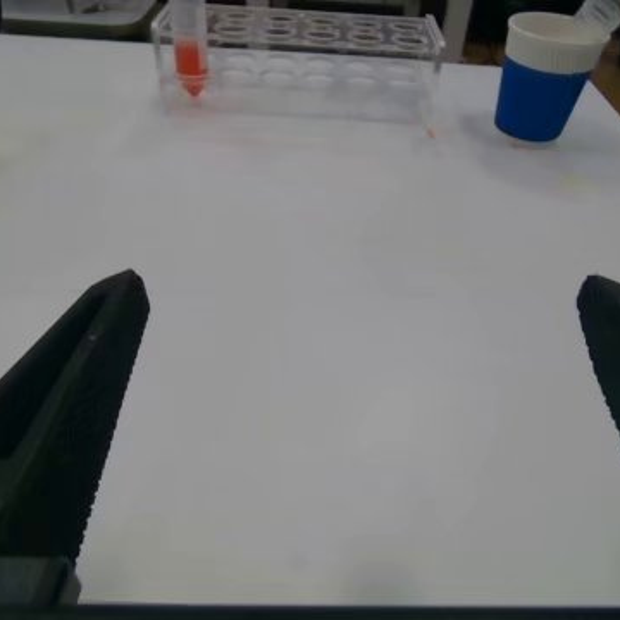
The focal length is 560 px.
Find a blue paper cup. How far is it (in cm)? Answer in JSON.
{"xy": [553, 45], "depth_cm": 42.0}
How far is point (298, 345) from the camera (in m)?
0.310
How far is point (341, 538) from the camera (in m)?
0.234
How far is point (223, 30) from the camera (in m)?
0.491
